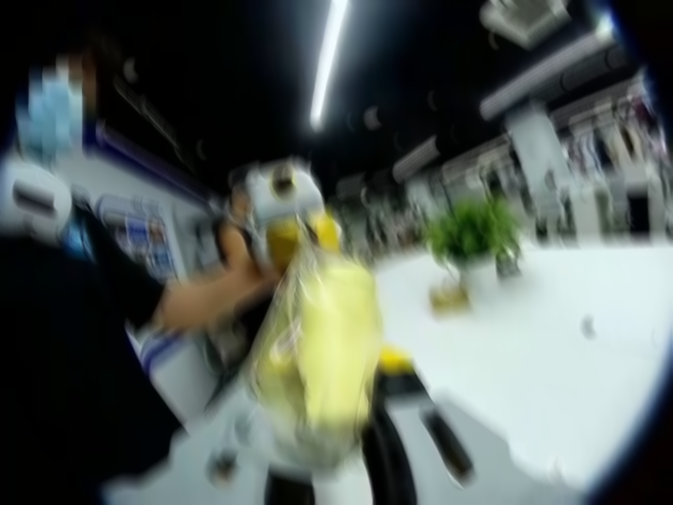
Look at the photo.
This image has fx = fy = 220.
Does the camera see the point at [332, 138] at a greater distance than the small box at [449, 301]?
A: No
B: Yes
B
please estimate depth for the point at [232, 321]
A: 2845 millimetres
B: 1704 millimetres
B
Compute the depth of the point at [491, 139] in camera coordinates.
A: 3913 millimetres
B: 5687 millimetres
A
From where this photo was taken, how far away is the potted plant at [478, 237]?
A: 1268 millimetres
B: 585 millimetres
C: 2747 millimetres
B
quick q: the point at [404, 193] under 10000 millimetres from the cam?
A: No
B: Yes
B
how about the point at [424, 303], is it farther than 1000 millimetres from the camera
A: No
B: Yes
A
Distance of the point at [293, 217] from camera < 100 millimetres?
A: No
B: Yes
A
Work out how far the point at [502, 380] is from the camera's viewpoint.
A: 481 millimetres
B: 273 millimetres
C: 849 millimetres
B
